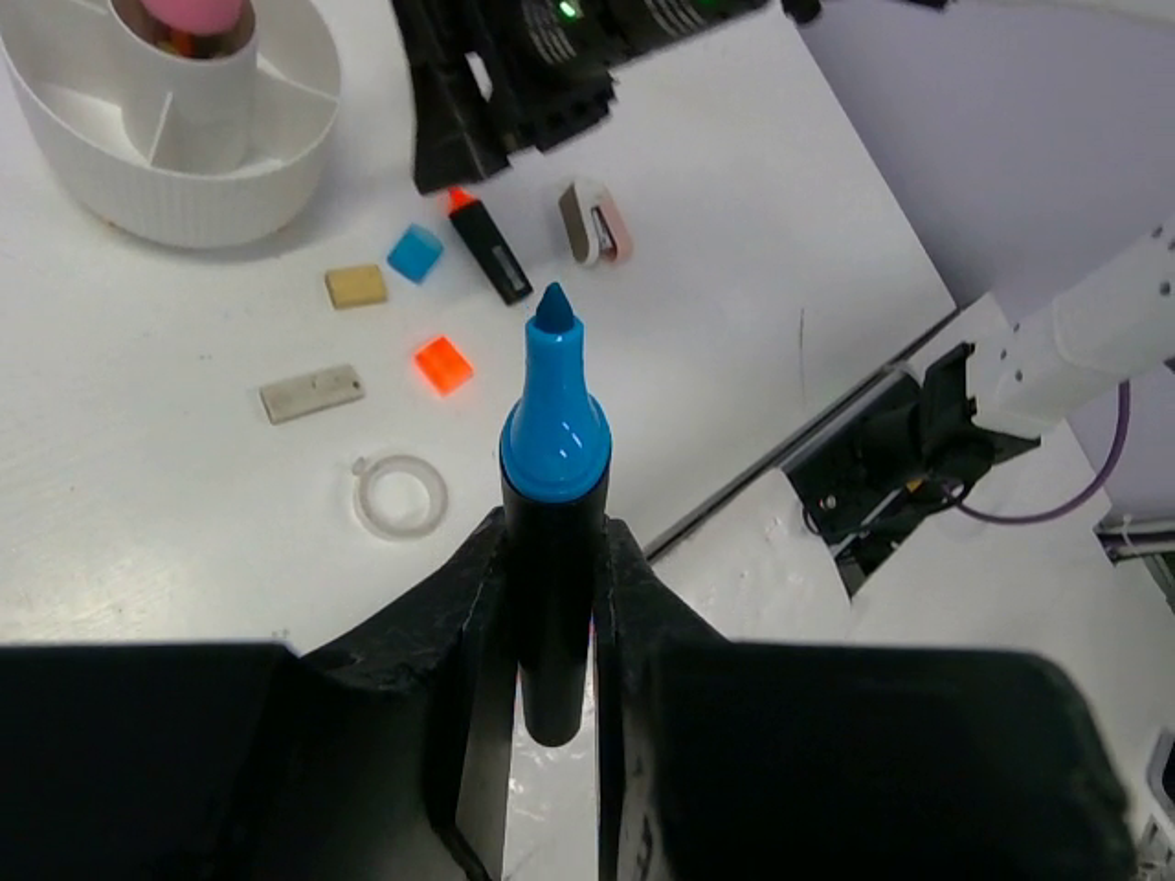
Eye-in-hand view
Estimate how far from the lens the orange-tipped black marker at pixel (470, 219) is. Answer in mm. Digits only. 490
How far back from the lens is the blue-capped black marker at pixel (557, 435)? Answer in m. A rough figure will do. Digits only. 0.10
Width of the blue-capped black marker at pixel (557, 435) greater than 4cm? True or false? False
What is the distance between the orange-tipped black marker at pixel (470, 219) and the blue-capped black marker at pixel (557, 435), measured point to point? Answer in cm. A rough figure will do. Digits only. 42
